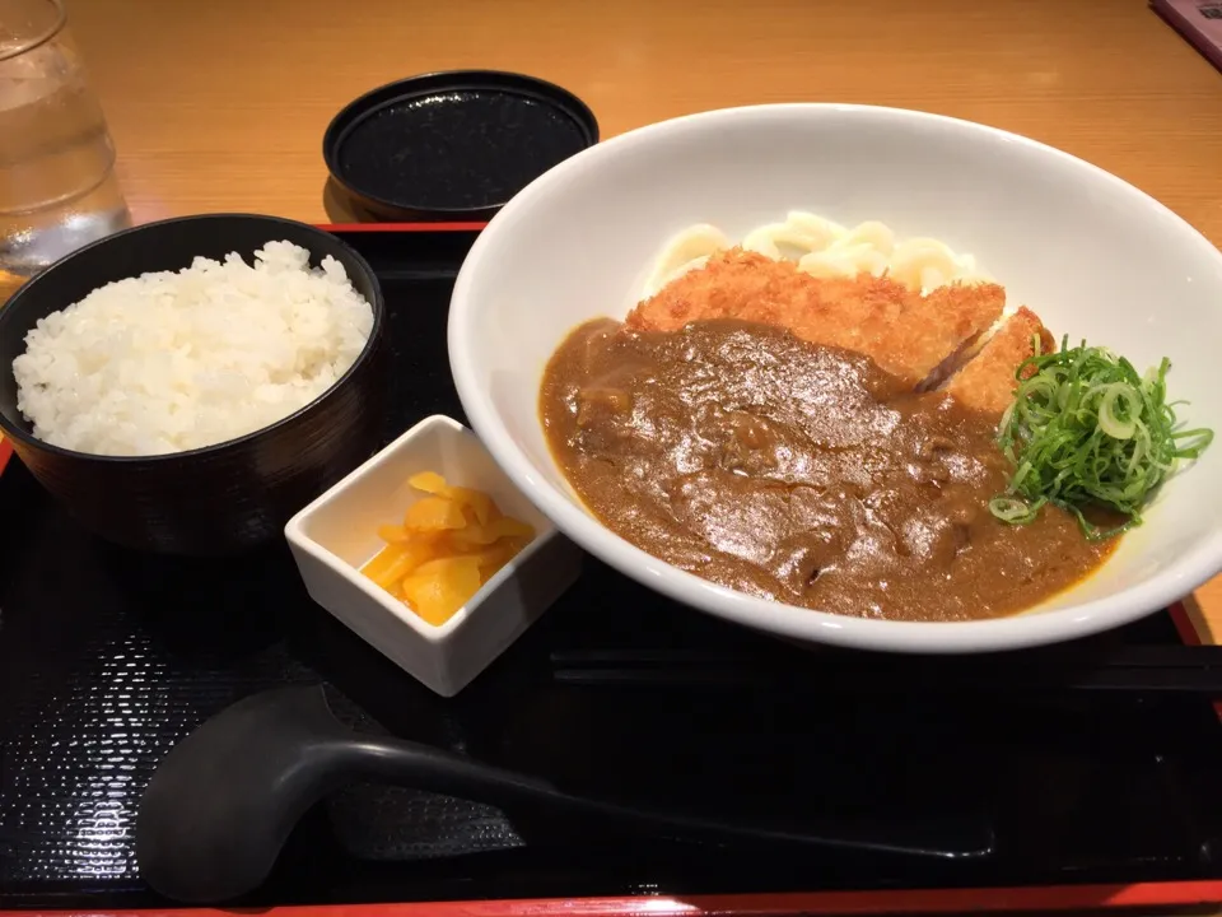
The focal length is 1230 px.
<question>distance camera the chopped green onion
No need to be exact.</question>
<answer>0.34 m.</answer>
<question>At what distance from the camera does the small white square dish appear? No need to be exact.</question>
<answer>I'd say 0.38 m.</answer>
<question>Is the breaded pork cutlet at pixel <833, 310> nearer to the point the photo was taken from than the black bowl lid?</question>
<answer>yes</answer>
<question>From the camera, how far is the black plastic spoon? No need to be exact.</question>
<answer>It's roughly 0.31 m from the lens.</answer>
